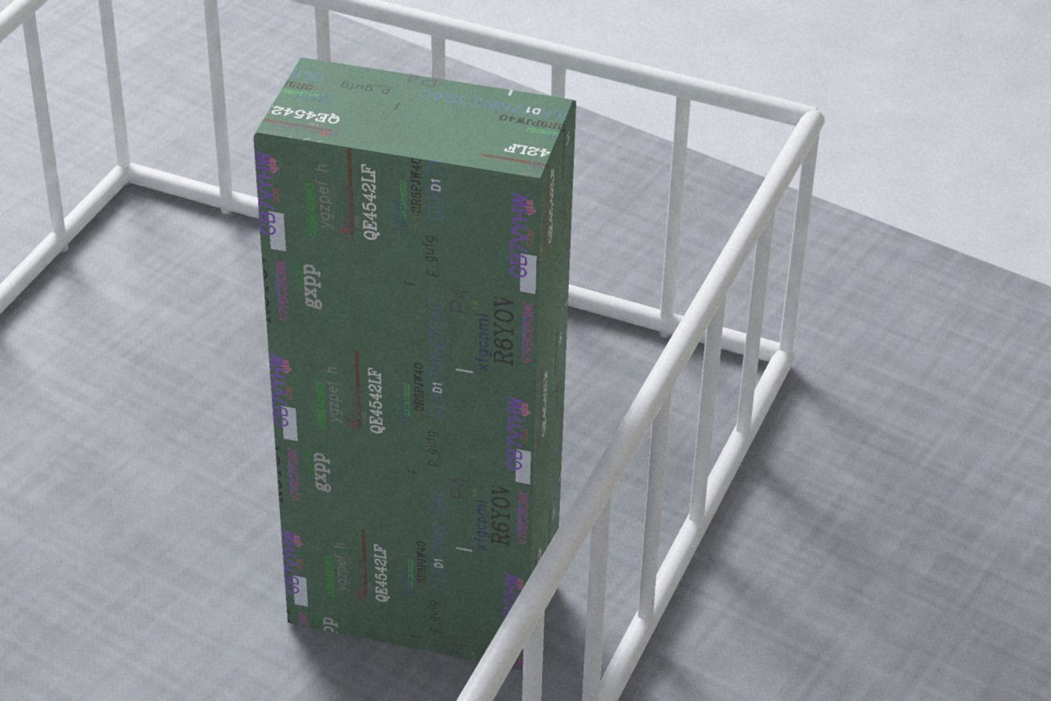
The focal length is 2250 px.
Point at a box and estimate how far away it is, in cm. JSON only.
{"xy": [415, 346], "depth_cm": 63.0}
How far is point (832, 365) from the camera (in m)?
0.822
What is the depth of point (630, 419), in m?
0.629
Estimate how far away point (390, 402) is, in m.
0.646
